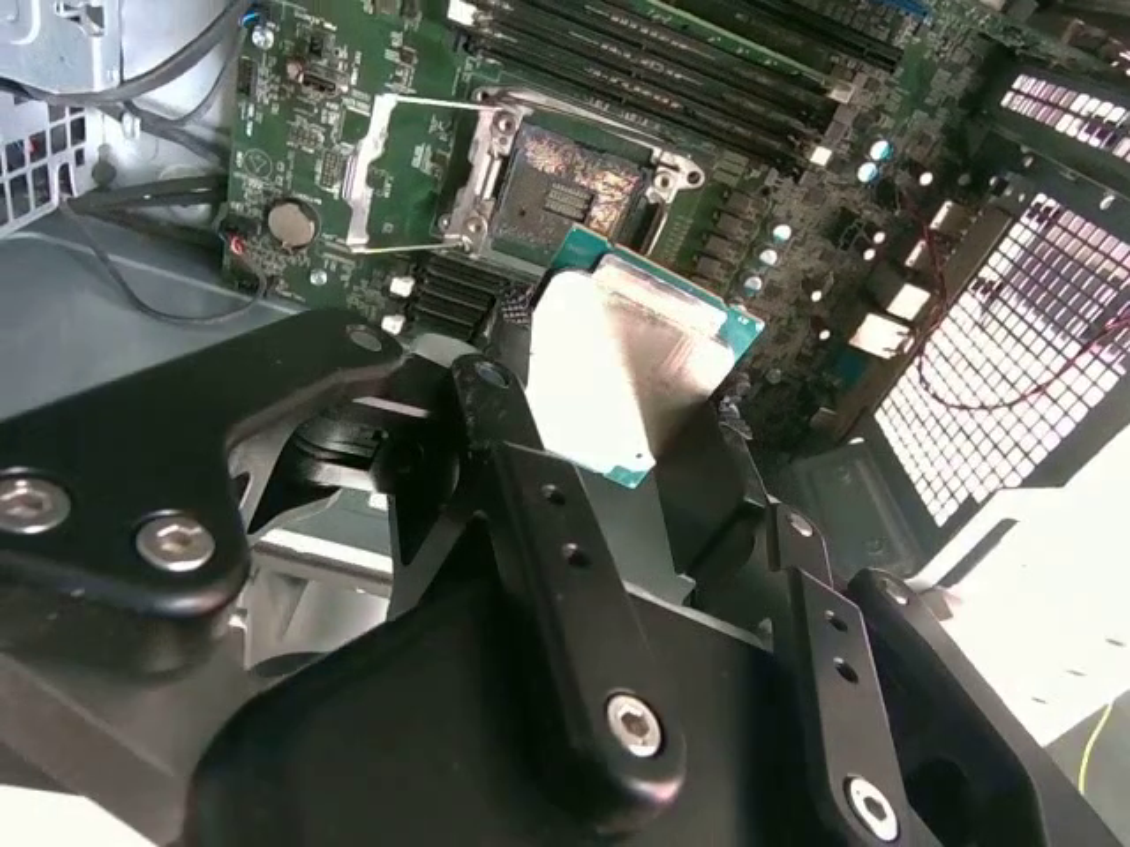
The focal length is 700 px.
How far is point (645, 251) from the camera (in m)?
0.313
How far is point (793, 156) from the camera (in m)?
0.285
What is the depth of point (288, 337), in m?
0.095
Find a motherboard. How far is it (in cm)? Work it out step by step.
Location: (767, 149)
Edges: (225, 223), (963, 223)
Size in the image = 963 - 225 = 738 px
True size ≈ 31.6 cm
Distance from the camera = focal length · true size / size in the image = 700 · 31.6 / 738 = 30.0 cm
